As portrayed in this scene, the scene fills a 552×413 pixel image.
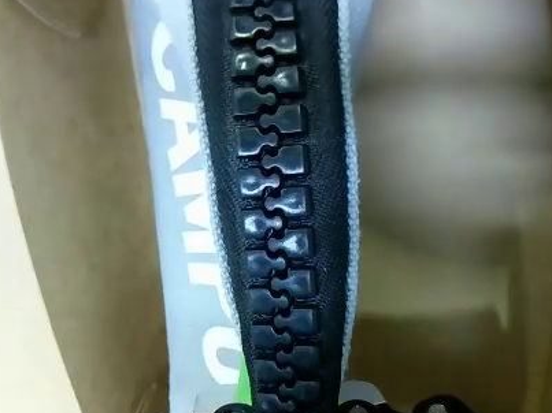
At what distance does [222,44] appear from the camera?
8.7cm

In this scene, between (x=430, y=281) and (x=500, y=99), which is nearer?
(x=500, y=99)

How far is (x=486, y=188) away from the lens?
7.37 inches

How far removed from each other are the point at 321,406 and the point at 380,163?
12.4 centimetres

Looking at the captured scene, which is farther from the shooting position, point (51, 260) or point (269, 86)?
point (51, 260)

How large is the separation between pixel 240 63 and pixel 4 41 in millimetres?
117

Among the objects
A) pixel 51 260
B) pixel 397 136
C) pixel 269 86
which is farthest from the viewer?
pixel 397 136

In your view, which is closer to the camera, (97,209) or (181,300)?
(181,300)

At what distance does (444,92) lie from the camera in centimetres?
18.3

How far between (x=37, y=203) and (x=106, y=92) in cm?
6.1

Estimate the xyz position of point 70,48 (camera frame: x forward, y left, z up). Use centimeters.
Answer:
(18.2, 8.1, 6.4)

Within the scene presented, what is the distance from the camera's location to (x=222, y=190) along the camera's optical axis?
0.09m

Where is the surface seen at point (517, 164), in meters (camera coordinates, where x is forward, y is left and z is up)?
(0.181, -0.094, 0.017)

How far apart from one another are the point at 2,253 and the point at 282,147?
0.13 m

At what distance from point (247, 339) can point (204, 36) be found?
0.190 feet

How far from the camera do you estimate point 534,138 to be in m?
0.18

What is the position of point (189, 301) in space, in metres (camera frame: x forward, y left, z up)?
(0.171, 0.030, -0.033)

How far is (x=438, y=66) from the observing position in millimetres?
181

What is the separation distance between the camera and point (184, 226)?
178 mm

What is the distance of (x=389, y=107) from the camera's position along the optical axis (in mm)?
191

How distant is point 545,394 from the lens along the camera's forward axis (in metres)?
0.20

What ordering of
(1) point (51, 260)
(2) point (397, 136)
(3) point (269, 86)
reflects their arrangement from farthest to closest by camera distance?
(2) point (397, 136)
(1) point (51, 260)
(3) point (269, 86)

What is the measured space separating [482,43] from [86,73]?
0.16 meters
